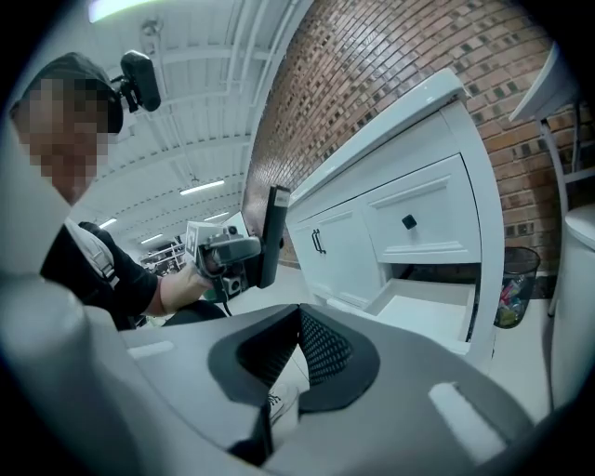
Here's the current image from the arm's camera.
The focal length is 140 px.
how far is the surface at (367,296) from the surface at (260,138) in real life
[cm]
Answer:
267.2 cm
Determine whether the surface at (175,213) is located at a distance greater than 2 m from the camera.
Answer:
yep
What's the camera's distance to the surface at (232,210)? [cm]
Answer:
435.4 cm
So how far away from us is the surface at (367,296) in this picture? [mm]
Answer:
494 mm
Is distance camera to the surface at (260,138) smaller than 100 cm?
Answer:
nope
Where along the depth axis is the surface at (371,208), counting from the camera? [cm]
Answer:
37.8 cm
